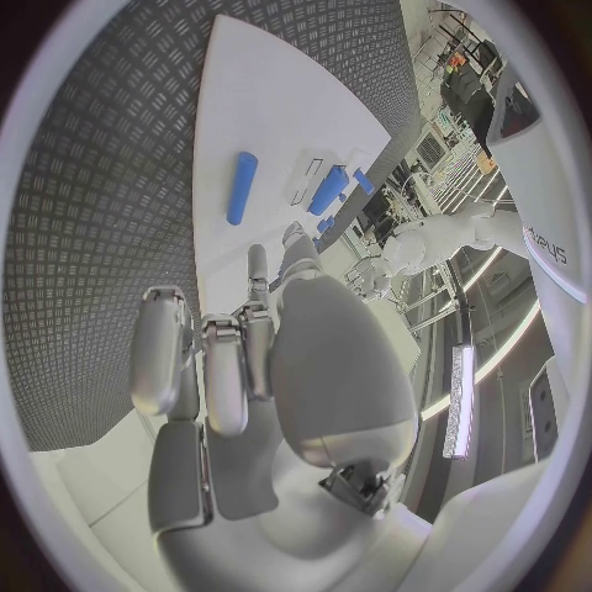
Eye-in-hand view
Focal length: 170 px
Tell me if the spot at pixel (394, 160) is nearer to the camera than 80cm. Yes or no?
Yes
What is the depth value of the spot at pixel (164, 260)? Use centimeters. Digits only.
12.4
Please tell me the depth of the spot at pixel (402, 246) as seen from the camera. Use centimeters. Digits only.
38.0
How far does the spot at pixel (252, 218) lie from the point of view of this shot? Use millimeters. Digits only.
177
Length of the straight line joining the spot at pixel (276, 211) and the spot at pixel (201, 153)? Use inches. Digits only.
5.0
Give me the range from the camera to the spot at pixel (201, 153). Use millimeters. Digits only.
81
